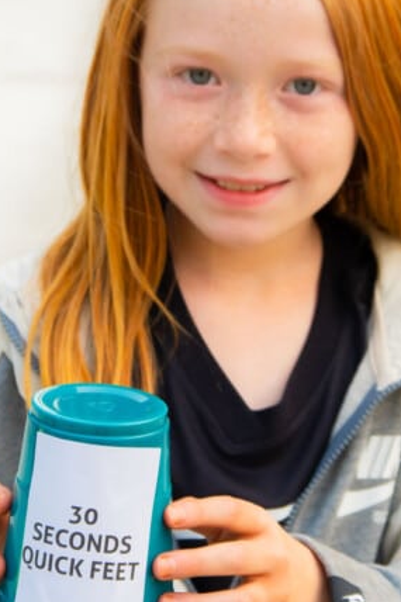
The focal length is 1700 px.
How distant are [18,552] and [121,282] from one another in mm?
469

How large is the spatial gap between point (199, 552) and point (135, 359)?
43 cm

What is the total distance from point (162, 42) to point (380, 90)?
220 millimetres

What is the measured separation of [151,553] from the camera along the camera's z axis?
1.32 m

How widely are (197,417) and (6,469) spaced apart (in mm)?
199

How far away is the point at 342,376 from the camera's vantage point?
1758mm

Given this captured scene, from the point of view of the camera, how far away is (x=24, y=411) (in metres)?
1.73

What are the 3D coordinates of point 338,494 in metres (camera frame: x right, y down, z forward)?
(0.14, 0.19, 1.69)

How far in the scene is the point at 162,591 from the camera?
1.35 metres

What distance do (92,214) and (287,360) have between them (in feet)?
0.85

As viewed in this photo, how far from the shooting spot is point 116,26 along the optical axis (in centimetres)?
173

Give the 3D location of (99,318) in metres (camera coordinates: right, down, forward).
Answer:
(-0.10, 0.02, 1.74)

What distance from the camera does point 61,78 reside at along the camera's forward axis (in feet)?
35.4

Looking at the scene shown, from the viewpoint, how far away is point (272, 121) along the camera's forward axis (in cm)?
162

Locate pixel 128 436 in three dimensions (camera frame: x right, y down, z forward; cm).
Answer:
(-5, 10, 130)

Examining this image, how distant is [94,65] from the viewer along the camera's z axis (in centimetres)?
181

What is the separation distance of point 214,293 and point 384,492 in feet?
0.93

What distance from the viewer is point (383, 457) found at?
1.71 m
